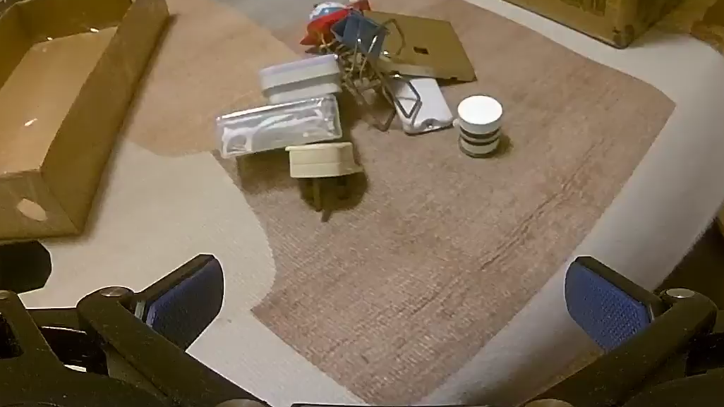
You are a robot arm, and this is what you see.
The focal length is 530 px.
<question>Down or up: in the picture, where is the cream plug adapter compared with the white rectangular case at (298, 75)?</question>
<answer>down</answer>
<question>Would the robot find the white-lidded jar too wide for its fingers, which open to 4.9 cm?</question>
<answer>no</answer>
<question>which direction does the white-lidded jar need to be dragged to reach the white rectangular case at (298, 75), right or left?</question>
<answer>left</answer>
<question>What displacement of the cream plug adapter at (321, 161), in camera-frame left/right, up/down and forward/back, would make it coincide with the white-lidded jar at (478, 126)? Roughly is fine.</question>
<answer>10 cm right, 2 cm up and 3 cm forward</answer>
